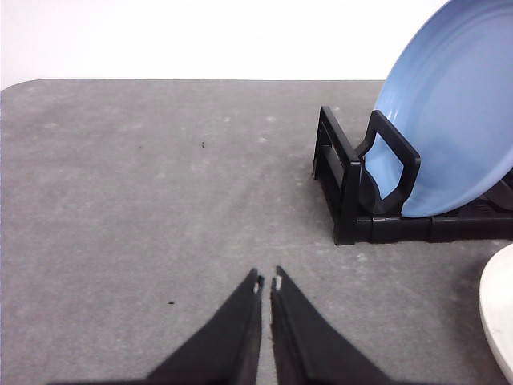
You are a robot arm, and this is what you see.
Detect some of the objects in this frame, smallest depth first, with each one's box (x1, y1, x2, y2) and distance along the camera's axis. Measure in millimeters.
1. black dish rack: [313, 107, 513, 245]; 295 mm
2. light blue plate: [366, 0, 513, 217]; 330 mm

